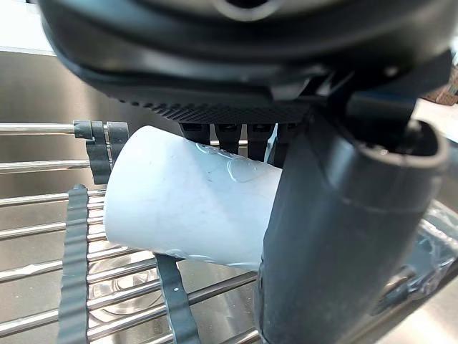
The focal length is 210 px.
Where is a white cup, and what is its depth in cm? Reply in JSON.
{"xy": [187, 208], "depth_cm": 8.7}
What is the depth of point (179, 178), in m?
0.088
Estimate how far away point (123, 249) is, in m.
0.118
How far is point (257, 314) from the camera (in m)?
0.093
